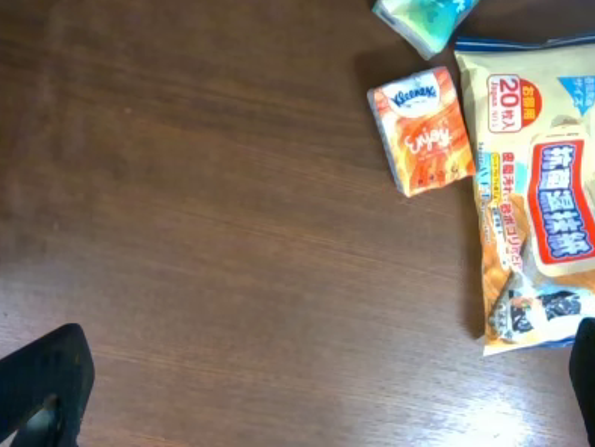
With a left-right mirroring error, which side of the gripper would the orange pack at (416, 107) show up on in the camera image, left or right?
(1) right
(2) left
2

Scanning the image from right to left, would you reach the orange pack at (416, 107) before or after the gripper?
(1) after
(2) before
2

